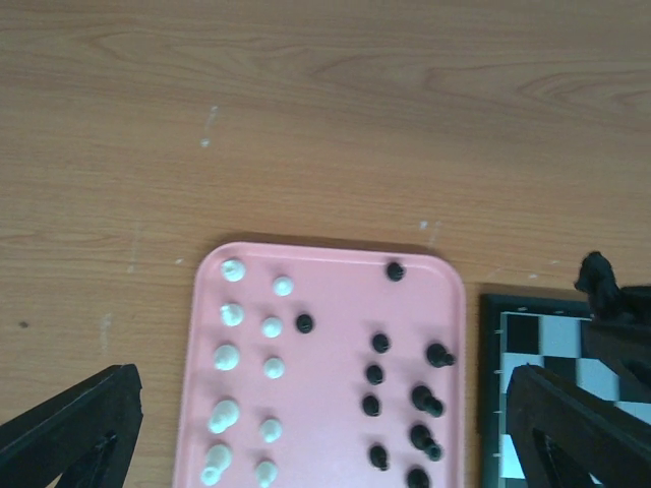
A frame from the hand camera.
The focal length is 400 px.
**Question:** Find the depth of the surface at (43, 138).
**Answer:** around 344 mm

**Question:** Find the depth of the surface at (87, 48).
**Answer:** around 359 mm

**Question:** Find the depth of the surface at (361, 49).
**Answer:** around 373 mm

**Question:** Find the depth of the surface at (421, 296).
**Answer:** around 337 mm

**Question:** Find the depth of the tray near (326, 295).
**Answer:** around 333 mm

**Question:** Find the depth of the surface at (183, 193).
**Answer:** around 342 mm

